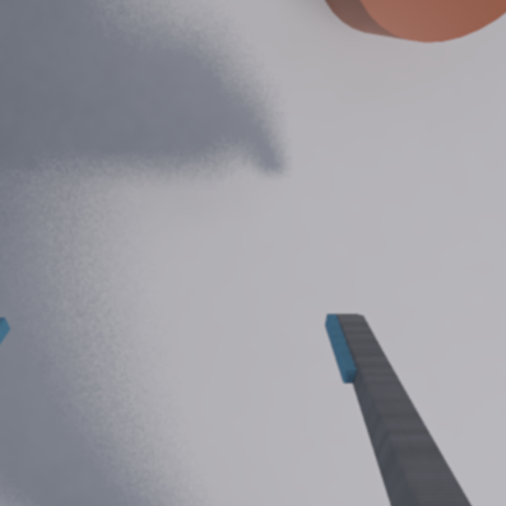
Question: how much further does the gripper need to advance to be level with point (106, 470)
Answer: 64 millimetres

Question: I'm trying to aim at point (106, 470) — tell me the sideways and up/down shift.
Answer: 73 millimetres left, then 229 millimetres down

